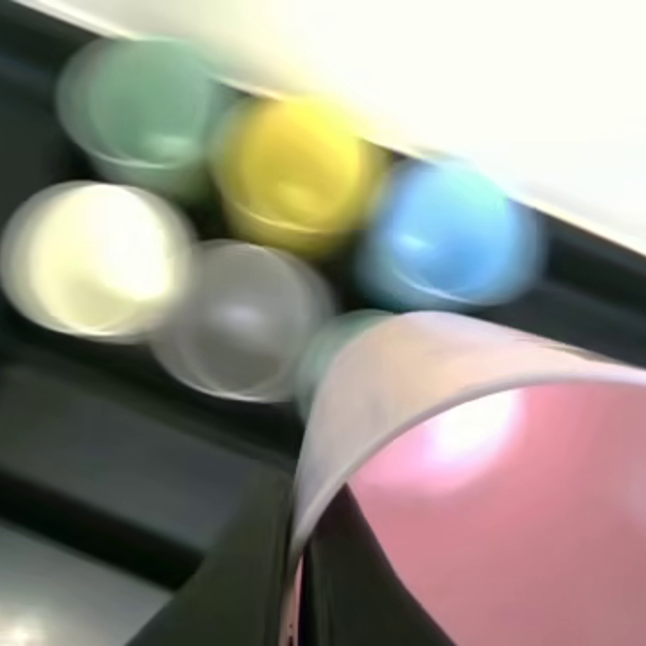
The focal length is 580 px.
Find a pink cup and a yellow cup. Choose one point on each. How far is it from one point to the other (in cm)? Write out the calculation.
Pink cup: at (598, 510), depth ≈ 11.7 cm
Yellow cup: at (300, 167), depth ≈ 30.8 cm
Offset across the image ≈ 13.0 cm
Depth offset = 30.8 − 11.7 = 19.1 cm
Straight-line distance = √(offset across the image² + depth offset²) = √(13.0² + 19.1²) = 23.1 cm
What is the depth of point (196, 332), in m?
0.280
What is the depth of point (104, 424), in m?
0.341
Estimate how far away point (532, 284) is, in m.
0.365
